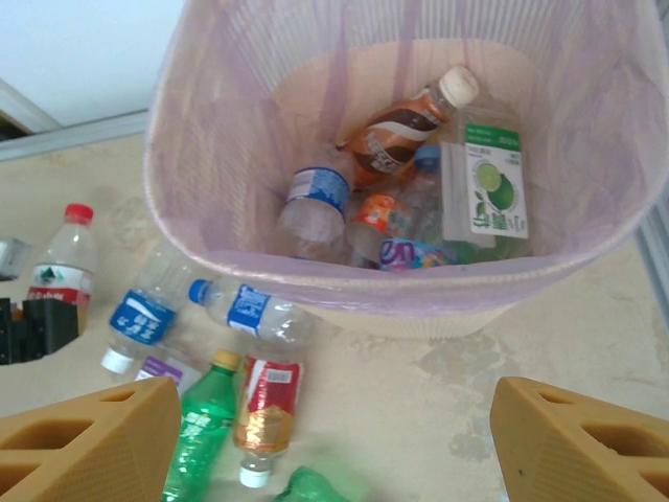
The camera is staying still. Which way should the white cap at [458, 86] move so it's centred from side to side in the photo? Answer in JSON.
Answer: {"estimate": "left"}
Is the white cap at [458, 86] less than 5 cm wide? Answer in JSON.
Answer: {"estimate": true}
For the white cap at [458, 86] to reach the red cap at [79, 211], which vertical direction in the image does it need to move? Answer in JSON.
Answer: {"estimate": "down"}
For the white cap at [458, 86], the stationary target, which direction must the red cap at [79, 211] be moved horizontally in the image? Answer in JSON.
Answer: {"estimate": "right"}
